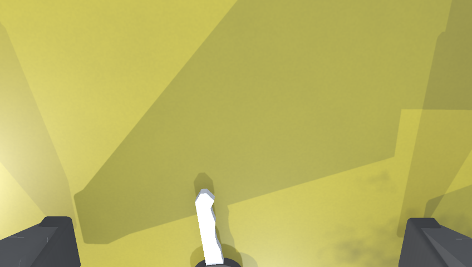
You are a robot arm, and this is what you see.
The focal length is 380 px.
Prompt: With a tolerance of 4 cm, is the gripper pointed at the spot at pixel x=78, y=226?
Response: no

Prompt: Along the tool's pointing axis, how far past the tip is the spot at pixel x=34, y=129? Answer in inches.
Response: 0.2 in

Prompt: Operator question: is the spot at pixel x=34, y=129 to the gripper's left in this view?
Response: yes

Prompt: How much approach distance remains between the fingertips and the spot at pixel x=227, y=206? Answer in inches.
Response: 0.2 in

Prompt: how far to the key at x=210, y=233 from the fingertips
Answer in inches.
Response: 0.4 in

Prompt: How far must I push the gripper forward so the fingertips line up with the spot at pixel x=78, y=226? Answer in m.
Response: 0.006 m

